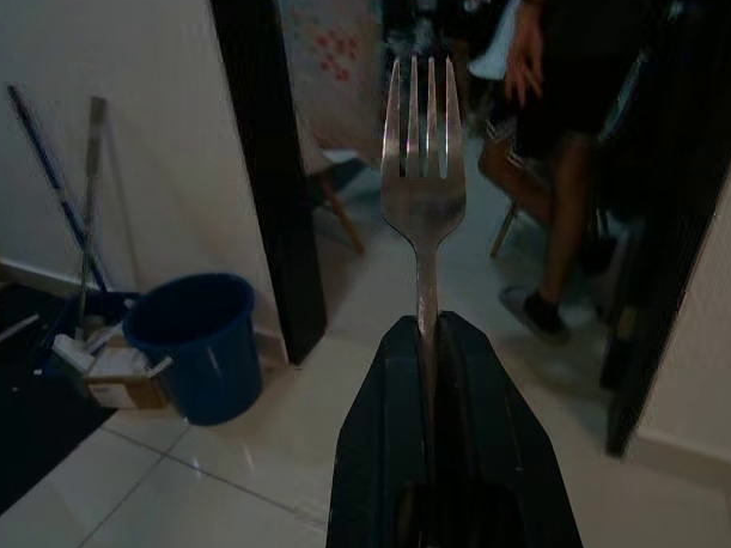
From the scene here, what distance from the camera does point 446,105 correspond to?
130 mm

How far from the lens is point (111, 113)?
42.17 inches

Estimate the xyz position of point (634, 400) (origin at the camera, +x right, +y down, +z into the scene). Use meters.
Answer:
(0.525, 0.246, 0.935)

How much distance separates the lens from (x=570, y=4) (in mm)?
898

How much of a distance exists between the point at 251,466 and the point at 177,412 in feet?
0.83

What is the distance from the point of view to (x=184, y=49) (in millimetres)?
908

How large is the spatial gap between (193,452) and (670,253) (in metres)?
1.03

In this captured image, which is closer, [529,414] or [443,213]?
[529,414]

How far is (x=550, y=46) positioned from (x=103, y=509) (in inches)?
50.50

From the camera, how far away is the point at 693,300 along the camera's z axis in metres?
0.80

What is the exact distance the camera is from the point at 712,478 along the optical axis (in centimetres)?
92.2

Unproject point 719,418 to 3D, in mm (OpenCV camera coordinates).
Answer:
(649, 264, 878)

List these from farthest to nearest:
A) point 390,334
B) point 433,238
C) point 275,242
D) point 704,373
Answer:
point 275,242
point 704,373
point 433,238
point 390,334

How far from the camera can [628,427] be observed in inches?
37.56

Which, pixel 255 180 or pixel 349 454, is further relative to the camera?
pixel 255 180

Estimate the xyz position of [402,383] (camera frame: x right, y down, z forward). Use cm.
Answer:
(0.6, 1.7, 7.7)

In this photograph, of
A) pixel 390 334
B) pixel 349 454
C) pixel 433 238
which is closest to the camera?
pixel 349 454

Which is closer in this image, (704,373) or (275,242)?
(704,373)

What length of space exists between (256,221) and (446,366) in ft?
3.38

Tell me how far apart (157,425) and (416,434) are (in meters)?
1.23

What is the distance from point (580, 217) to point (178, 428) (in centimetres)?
107.4

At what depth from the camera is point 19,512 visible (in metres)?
0.99

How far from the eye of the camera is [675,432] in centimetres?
92.3
